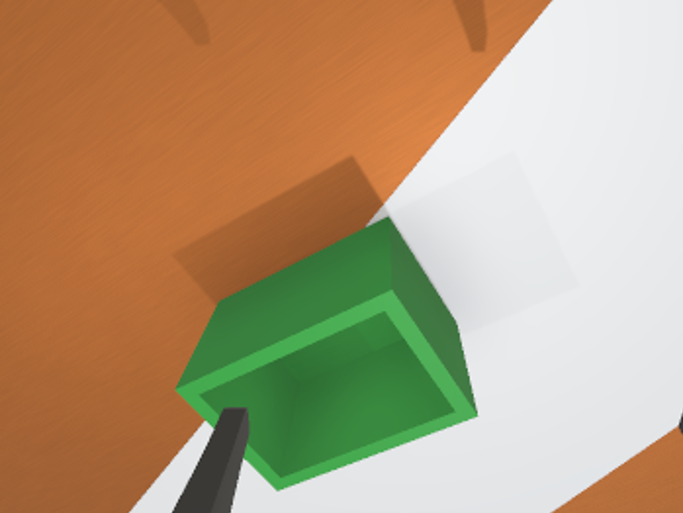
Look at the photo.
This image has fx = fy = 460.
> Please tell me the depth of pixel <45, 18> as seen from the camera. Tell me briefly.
The z-distance from the camera to pixel <45, 18> is 7.2 inches.
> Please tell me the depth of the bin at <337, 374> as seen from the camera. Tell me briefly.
The z-distance from the camera to the bin at <337, 374> is 10.6 inches.
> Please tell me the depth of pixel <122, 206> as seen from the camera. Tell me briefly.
The z-distance from the camera to pixel <122, 206> is 9.1 inches.
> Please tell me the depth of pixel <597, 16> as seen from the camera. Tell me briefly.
The z-distance from the camera to pixel <597, 16> is 6.5 inches.
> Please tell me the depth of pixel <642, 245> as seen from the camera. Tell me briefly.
The z-distance from the camera to pixel <642, 245> is 8.7 inches.
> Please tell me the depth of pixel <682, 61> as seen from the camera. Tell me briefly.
The z-distance from the camera to pixel <682, 61> is 6.8 inches.
